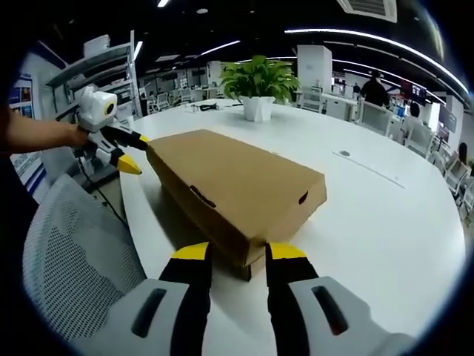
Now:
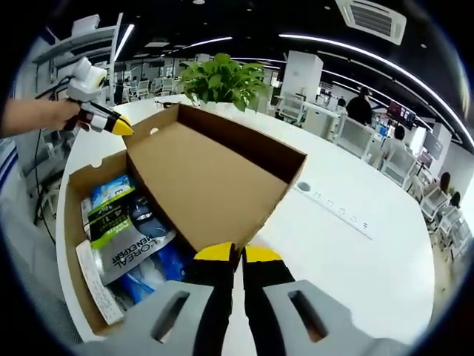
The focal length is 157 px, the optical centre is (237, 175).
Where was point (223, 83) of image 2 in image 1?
[263, 80]
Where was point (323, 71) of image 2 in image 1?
[333, 61]
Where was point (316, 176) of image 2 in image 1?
[351, 147]
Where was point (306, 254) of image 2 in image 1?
[361, 193]
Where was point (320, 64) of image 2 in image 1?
[329, 54]
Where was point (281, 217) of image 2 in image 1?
[336, 172]
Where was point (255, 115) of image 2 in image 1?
[286, 108]
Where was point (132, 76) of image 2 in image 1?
[147, 92]
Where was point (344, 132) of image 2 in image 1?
[365, 117]
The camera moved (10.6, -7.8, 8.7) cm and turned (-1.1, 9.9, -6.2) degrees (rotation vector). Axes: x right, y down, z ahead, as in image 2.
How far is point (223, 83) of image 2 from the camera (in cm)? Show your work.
Match in image 1: (263, 80)
Lens distortion: too large to triangulate
Depth by eye ≈ 49.2 cm
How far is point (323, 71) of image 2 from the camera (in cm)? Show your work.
Match in image 1: (333, 61)
Lens distortion: too large to triangulate
Depth by eye ≈ 458.0 cm
